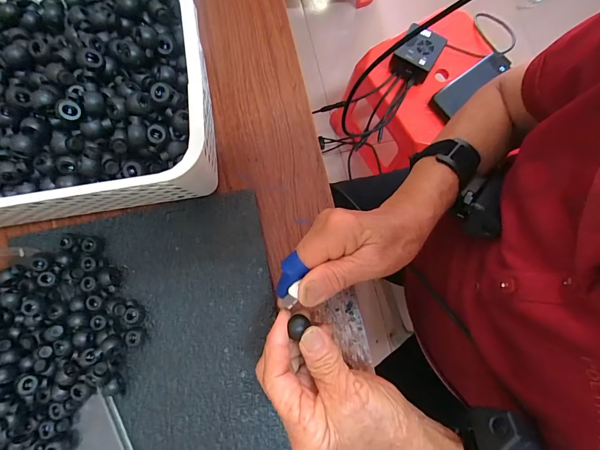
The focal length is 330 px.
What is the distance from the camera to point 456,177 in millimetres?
287

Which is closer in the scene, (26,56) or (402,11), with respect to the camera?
(26,56)

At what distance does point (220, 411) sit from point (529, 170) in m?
0.331

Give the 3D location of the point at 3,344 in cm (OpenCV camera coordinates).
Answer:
(-25.6, 10.3, 28.6)

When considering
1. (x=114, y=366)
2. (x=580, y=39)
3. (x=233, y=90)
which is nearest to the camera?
(x=580, y=39)

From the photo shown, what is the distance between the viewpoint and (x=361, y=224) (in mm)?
236

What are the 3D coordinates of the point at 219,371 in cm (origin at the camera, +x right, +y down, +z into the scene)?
(-7.4, 13.5, 30.5)

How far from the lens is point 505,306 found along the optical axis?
262 millimetres

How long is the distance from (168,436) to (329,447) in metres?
0.178

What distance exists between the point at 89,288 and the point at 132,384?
3.86 inches

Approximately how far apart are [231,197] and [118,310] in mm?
146

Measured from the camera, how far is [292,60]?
0.371 metres

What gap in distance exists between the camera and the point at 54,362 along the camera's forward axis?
29.3cm

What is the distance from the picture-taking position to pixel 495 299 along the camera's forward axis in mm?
272

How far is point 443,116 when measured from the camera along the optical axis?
61.3 cm

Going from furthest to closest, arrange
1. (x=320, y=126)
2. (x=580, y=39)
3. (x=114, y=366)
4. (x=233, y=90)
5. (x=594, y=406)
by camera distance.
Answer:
(x=320, y=126) > (x=233, y=90) > (x=114, y=366) > (x=580, y=39) > (x=594, y=406)

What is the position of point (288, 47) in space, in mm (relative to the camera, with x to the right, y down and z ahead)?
(-13, -200, 373)

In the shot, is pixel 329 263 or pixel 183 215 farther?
pixel 183 215

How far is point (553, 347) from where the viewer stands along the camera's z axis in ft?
0.748

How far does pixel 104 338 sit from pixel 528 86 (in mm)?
432

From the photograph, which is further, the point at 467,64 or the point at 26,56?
the point at 467,64

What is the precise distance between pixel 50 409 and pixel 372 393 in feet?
0.924

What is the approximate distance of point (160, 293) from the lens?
12.56 inches
